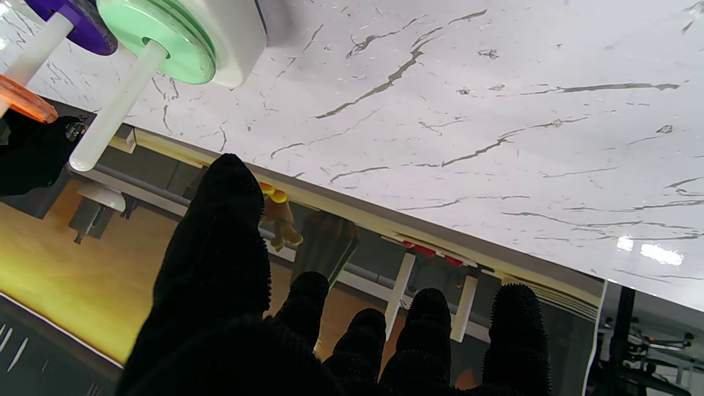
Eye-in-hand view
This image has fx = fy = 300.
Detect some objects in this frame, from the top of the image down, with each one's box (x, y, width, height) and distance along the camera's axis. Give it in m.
- purple disc with white handle: [25, 0, 93, 56]; 0.174 m
- orange disc: [0, 75, 58, 48]; 0.160 m

